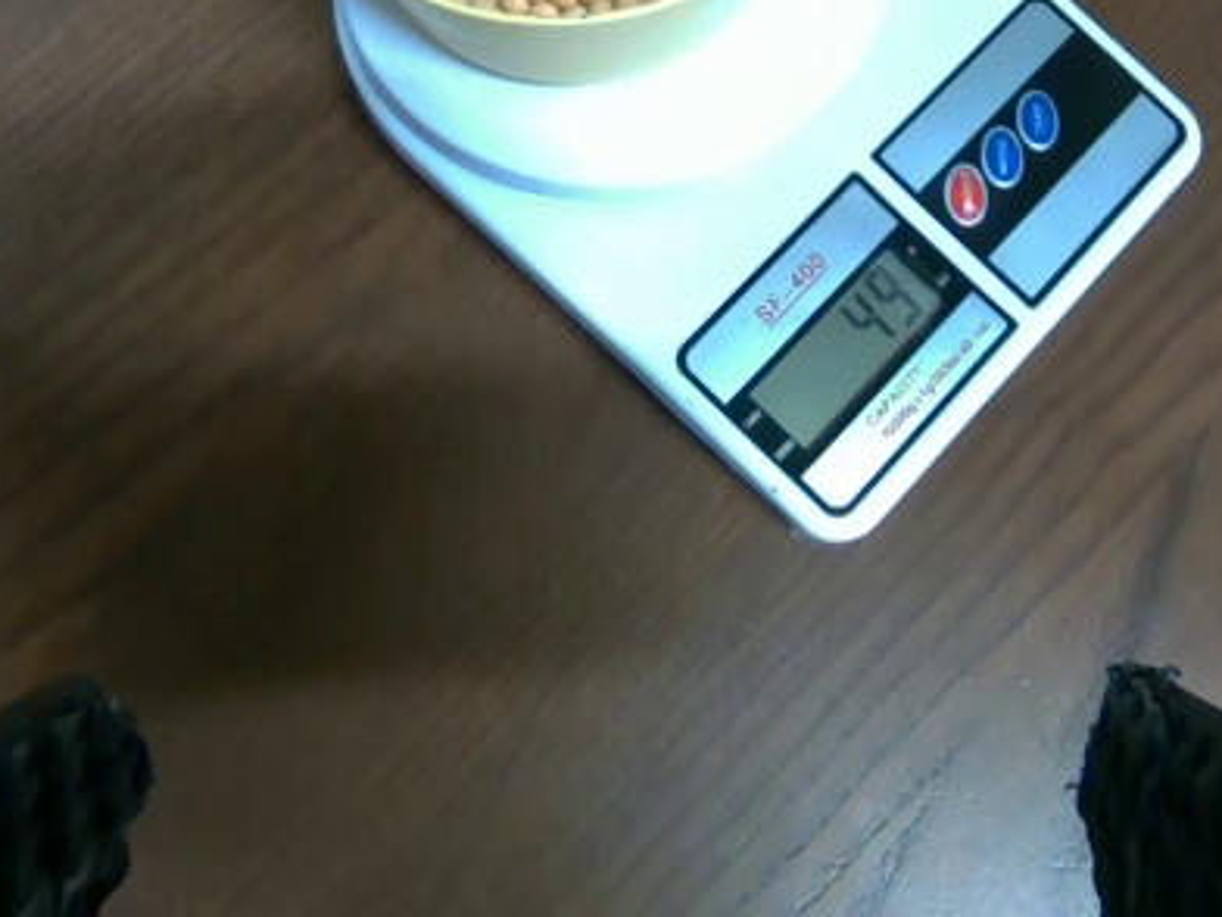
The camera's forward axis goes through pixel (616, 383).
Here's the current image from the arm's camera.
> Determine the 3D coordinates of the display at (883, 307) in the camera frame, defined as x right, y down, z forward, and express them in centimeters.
[6.4, -1.8, 24.8]
